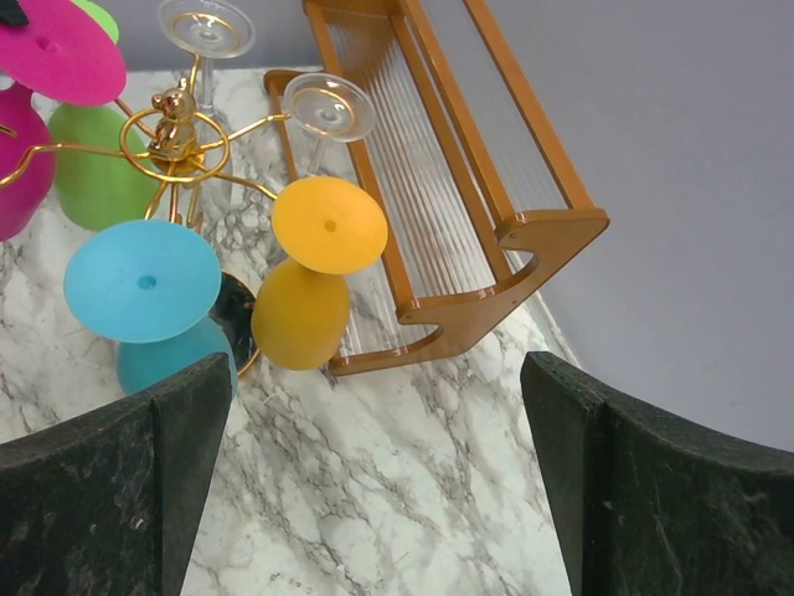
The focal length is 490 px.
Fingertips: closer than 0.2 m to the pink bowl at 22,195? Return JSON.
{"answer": false}
